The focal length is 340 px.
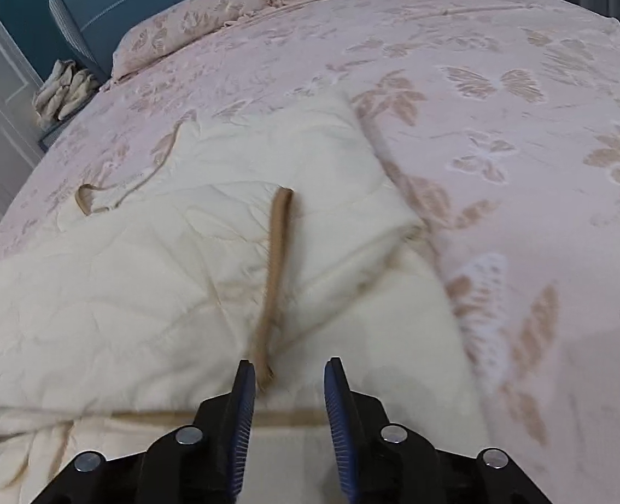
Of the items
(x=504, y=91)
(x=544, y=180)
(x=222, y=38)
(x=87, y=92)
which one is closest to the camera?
(x=544, y=180)

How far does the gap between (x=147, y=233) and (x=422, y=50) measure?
1.406 ft

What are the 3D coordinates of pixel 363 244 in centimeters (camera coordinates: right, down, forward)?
(2.7, -0.4, 17.0)

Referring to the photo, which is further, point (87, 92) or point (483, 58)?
point (87, 92)

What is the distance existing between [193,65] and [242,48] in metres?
0.143

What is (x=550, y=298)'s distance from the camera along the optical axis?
0.156 metres

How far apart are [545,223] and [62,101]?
1.879 meters

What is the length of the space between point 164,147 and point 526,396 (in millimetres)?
462

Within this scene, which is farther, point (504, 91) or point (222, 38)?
point (222, 38)

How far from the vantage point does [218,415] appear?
8.3 cm

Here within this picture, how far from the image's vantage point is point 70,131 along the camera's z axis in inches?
32.60

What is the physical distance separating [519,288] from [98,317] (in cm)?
25.2

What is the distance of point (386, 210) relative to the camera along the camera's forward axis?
18.1cm

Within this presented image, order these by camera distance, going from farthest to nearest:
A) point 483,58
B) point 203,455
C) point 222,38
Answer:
point 222,38 > point 483,58 > point 203,455

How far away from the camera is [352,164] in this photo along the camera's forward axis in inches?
8.29

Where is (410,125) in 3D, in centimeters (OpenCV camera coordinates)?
(9.2, -11.6, 28.3)

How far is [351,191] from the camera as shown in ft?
0.640

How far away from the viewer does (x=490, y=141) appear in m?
0.246

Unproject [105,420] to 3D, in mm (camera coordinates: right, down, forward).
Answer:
(-121, 98, 156)

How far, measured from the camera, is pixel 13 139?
1.139 m

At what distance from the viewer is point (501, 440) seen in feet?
0.400

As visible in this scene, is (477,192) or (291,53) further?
(291,53)

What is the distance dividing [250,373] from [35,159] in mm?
1892
